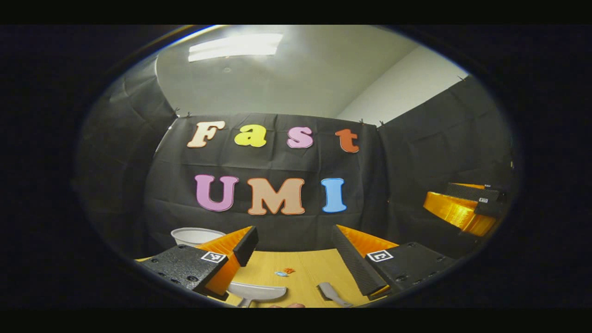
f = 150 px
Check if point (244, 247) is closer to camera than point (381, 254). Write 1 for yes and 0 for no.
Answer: 0
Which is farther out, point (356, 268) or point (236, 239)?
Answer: Of point (356, 268) and point (236, 239), the camera is farther from point (236, 239).
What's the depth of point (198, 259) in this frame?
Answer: The depth at point (198, 259) is 5.7 centimeters.
